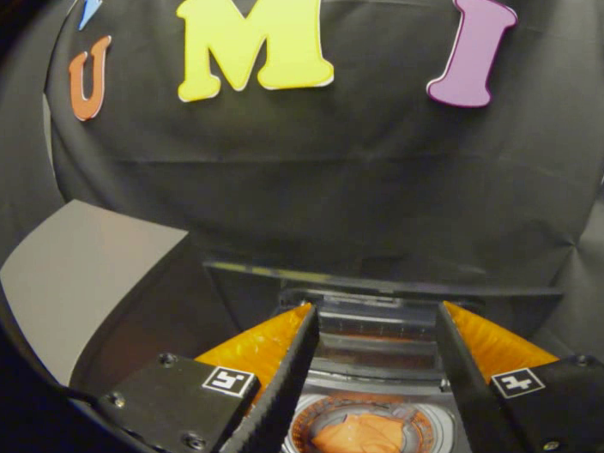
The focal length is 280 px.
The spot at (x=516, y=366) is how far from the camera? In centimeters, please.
Roughly 6.7 cm.

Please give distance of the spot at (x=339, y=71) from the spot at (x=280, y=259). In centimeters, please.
Roughly 57.4 cm.

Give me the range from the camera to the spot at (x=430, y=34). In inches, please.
That's 13.1 in.

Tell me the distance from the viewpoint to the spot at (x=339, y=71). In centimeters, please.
The spot at (x=339, y=71) sits about 42.2 cm away.

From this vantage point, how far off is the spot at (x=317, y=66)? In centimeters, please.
Somewhere near 41.7 cm.

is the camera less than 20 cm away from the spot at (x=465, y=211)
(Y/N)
N

